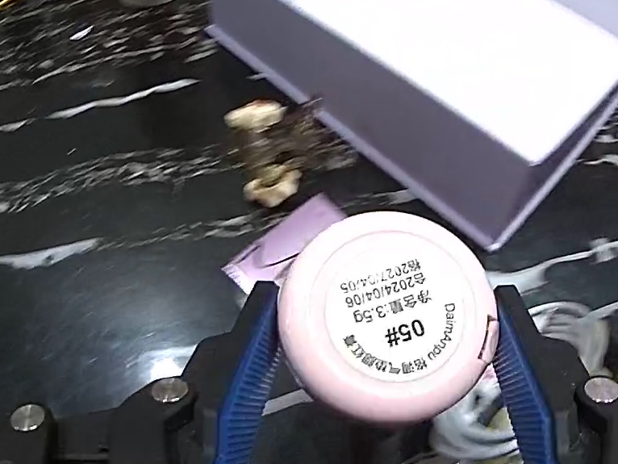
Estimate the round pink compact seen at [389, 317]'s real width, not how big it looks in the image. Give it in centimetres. 4.8cm, roughly.
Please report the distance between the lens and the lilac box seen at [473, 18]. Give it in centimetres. It's 33.0cm away.
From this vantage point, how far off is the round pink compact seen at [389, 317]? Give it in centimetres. 10.1cm, roughly.
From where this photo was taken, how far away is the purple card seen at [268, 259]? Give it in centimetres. Roughly 18.7cm.
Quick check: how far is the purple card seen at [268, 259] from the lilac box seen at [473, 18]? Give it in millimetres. Somewhere around 227mm.
